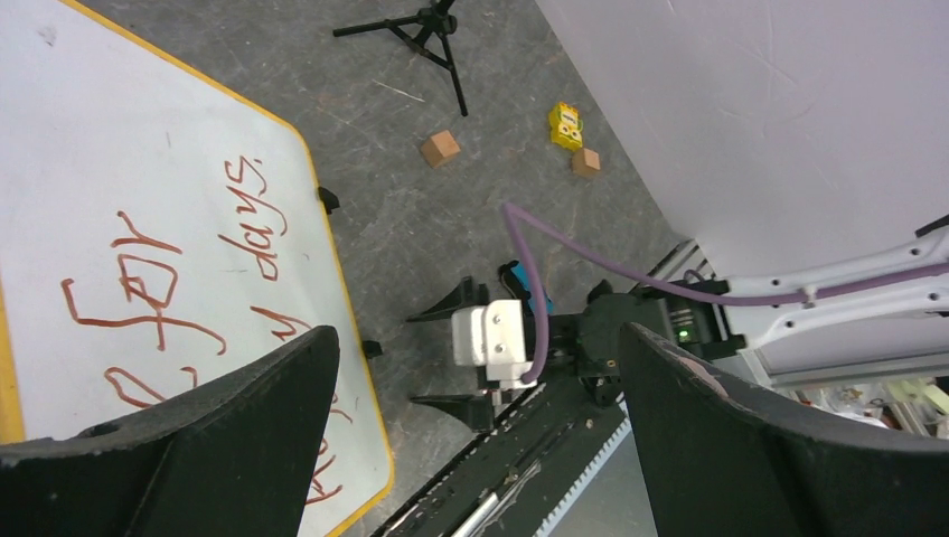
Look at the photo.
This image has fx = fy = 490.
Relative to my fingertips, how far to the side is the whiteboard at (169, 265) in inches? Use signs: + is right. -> -6.9
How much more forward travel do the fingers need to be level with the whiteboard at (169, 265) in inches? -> 3.8
